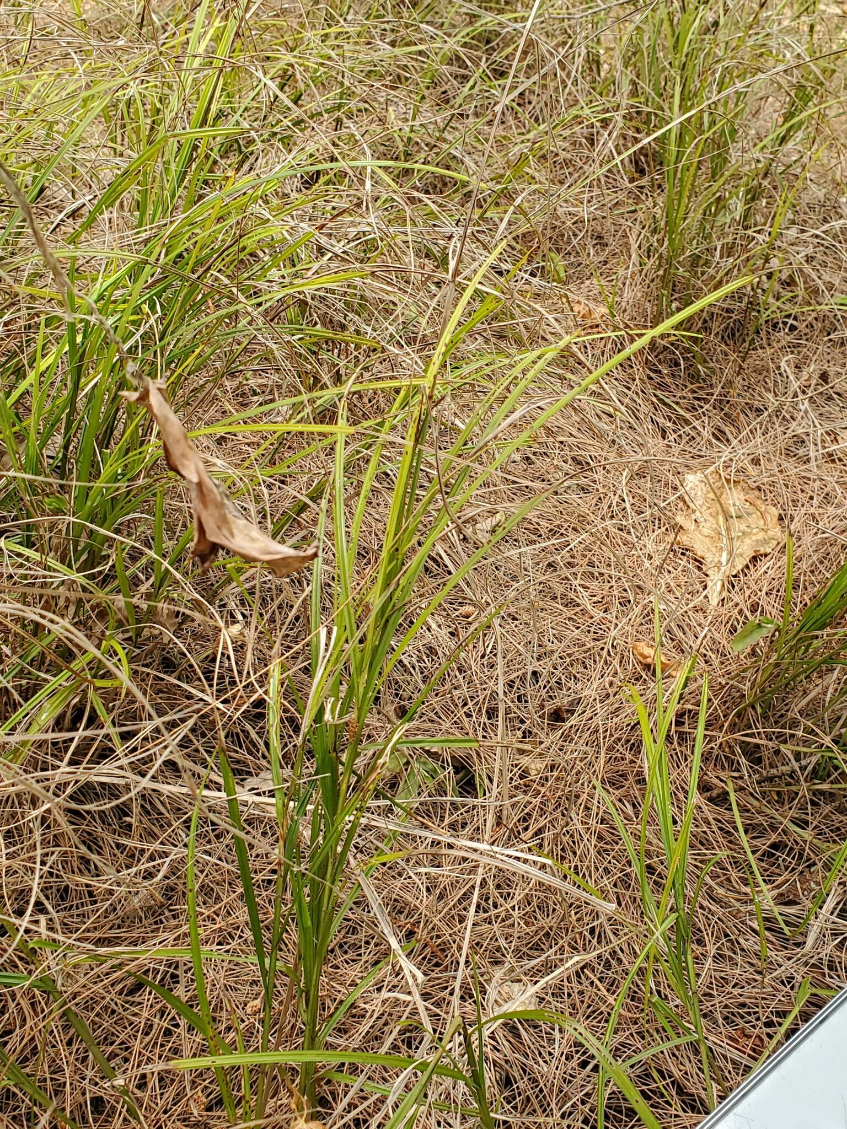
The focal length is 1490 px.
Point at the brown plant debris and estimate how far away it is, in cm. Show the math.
Pixel: (212, 496)
Opposite edges: (134, 392), (277, 575)
Apparent span = sqrt((277 - 134)**2 + (575 - 392)**2) = 232 px
Physical span ~ 8.0 cm
Distance = focal length * physical span / apparent span = 1490 * 8.0 / 232 = 51.4 cm
